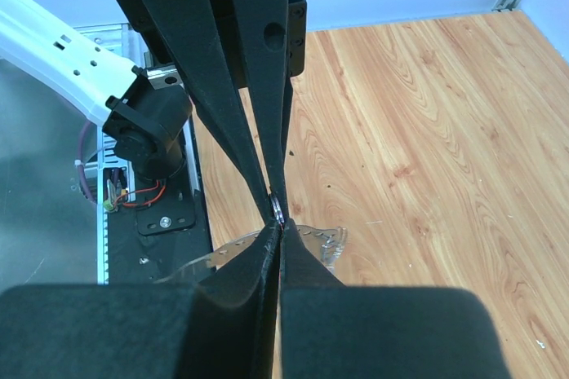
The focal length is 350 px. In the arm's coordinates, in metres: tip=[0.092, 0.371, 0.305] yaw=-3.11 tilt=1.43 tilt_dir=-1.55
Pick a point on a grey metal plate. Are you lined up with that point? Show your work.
Grey metal plate: pixel (23, 219)
Spot straight below the gripper: (266, 335)
Offset right in the image ≈ -0.307 m
Offset up in the image ≈ 0.124 m
Image right, in the arm's axes = (cos(yaw), sin(yaw)) = (cos(-3.11), sin(-3.11)) = (-1.000, -0.032)
Image up, in the arm's axes = (-sin(yaw), cos(yaw)) = (0.032, -1.000)
Move = offset right * image right + offset up * image up = -0.307 * (-1.000, -0.032) + 0.124 * (0.032, -1.000) = (0.311, -0.114) m
Goal = tip + move = (0.092, 0.371) + (0.311, -0.114) = (0.403, 0.257) m
Length of the move = sqrt(0.311^2 + (-0.114)^2) = 0.331 m
Lined up (within 0.02 m)? 0.331 >= 0.02, so no
